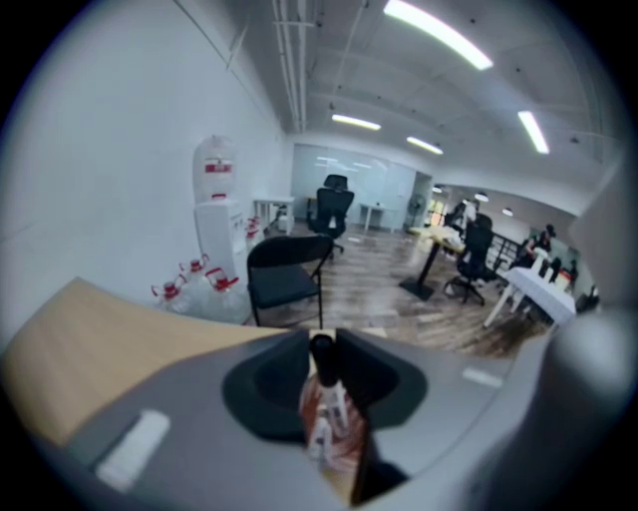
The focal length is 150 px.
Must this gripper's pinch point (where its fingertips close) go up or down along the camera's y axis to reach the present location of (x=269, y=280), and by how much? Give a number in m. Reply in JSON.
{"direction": "down", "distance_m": 0.104}

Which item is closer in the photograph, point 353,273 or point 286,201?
point 353,273

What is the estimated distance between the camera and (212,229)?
978 millimetres

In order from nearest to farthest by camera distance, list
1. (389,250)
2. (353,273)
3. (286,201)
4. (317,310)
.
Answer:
(317,310)
(353,273)
(286,201)
(389,250)

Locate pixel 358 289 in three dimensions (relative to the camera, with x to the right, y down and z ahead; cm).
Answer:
(43.6, 37.8, 164.7)

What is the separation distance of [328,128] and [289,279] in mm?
4877

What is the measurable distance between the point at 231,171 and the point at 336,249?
2030 mm

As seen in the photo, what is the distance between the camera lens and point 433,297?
1631mm

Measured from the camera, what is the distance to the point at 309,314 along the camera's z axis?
123.3 centimetres

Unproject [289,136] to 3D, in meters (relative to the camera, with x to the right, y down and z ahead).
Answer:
(-0.903, -3.603, 3.741)

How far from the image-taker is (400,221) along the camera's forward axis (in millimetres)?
5110

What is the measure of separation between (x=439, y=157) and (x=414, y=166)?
1236 millimetres

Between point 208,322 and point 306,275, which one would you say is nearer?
point 208,322

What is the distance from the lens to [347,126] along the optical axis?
3690 millimetres

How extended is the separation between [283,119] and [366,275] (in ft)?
14.176

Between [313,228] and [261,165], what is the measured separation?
1.452 metres

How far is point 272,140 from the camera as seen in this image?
257.9 cm

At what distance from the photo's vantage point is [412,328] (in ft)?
3.857

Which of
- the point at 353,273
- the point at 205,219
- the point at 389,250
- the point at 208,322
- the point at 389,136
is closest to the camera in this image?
the point at 208,322

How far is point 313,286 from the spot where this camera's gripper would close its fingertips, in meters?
0.849

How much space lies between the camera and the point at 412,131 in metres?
3.624

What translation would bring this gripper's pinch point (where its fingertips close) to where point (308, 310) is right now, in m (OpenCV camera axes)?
(-0.107, 0.425, 1.164)

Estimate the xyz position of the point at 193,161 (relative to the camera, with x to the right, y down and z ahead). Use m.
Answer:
(-0.891, -0.676, 0.768)

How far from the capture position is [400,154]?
13.471 feet

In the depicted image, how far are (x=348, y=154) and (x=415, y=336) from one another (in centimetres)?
490.0

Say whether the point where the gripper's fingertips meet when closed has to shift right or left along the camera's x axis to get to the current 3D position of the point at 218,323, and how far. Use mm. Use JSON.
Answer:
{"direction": "left", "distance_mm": 197}
